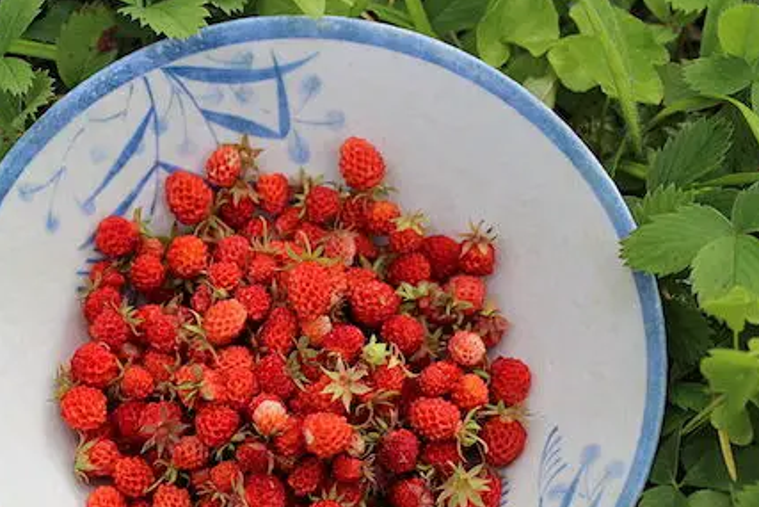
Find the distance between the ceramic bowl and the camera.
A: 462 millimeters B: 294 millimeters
A
